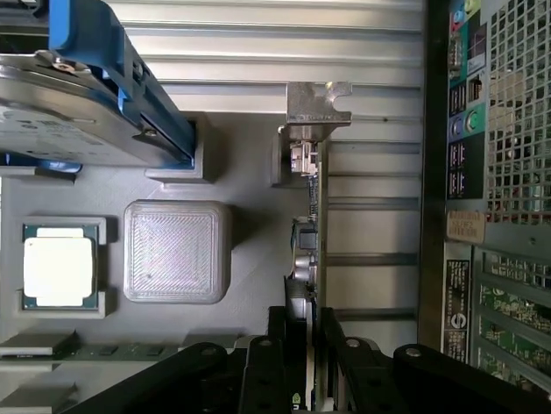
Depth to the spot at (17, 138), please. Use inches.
6.0 inches.
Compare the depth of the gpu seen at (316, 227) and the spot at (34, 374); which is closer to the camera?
The gpu seen at (316, 227).
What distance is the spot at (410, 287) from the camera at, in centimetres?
24.0 centimetres.
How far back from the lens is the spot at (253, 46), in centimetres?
24.0 centimetres.
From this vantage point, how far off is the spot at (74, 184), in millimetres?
225 millimetres.
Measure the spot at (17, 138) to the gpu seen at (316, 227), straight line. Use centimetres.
13.9 centimetres.
